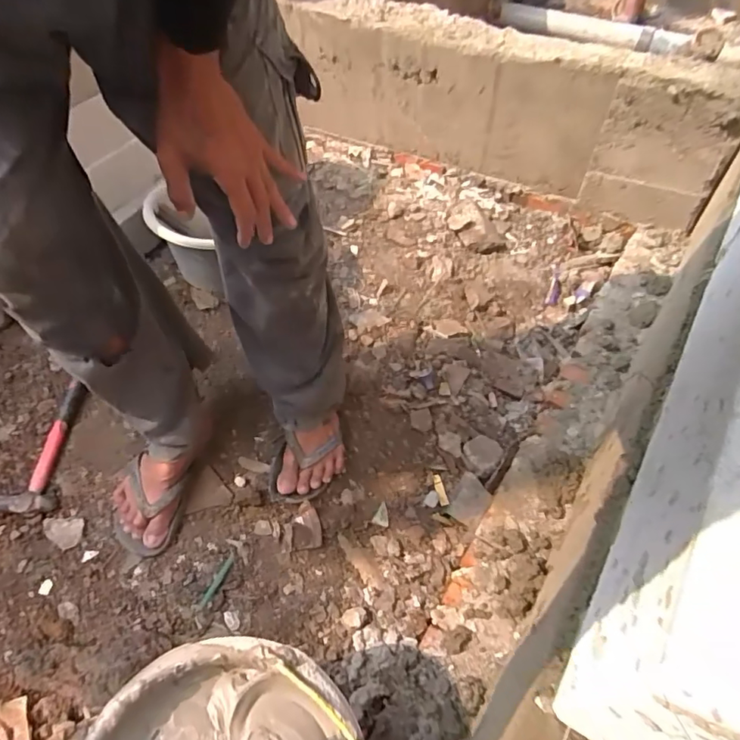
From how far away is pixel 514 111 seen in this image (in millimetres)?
1151

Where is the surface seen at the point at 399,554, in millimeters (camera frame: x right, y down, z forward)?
(47, 292, 790)

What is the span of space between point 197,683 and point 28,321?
430 millimetres

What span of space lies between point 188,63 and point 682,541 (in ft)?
1.74

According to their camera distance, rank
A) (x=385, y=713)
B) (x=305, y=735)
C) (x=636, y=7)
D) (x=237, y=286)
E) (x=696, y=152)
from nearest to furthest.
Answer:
(x=305, y=735) → (x=385, y=713) → (x=237, y=286) → (x=696, y=152) → (x=636, y=7)

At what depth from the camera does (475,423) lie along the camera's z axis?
3.102 feet

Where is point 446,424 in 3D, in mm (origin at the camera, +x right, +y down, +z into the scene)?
(141, 105, 934)

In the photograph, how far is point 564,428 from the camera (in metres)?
0.88

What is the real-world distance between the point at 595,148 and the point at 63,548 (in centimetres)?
123.1

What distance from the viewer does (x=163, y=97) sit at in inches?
18.74

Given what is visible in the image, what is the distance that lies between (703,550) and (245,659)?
0.47 meters

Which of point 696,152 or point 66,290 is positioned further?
point 696,152

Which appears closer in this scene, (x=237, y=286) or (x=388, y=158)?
(x=237, y=286)

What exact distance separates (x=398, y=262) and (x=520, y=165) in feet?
1.21

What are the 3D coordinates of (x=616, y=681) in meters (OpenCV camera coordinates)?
(0.138, 0.175, 0.275)

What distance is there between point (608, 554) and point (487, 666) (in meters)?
0.32

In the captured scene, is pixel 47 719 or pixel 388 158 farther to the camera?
pixel 388 158

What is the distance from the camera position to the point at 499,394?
0.99 metres

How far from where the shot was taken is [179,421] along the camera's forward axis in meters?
0.76

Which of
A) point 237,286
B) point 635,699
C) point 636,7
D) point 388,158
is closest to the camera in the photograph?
point 635,699

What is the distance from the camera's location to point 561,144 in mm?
1134

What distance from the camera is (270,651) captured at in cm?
53.6

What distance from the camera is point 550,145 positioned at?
45.32 inches
